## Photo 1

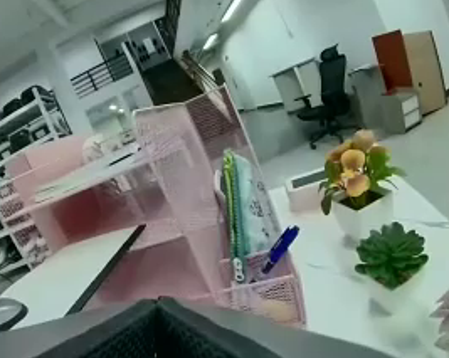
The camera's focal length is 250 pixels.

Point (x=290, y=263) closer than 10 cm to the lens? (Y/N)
N
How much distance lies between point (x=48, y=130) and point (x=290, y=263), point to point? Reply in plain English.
Close to 309 cm.
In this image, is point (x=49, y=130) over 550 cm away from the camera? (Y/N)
N
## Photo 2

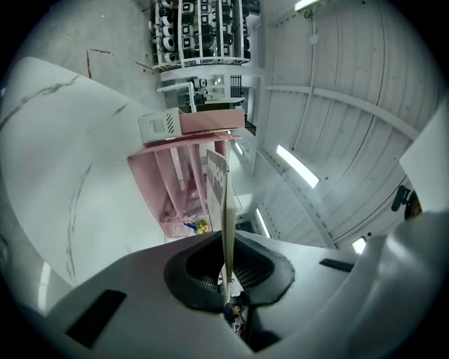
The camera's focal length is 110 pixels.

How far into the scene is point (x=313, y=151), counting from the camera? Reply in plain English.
Around 166 cm.
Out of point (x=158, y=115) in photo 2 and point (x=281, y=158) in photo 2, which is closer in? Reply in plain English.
It looks like point (x=158, y=115) in photo 2 is nearer.
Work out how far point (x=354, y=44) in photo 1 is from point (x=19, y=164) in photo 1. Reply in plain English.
I get 368 cm.
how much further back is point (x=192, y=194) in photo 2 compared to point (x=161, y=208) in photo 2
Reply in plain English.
Approximately 15 cm.
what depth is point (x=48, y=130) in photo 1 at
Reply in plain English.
That's 245 cm.
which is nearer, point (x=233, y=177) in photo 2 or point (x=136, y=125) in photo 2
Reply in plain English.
Point (x=136, y=125) in photo 2 is closer.
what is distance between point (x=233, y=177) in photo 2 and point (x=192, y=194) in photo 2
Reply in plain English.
They're about 378 cm apart.
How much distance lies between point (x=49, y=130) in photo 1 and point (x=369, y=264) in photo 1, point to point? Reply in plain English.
Just about 313 cm.
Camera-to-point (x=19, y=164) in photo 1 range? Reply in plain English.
That's 33 cm.
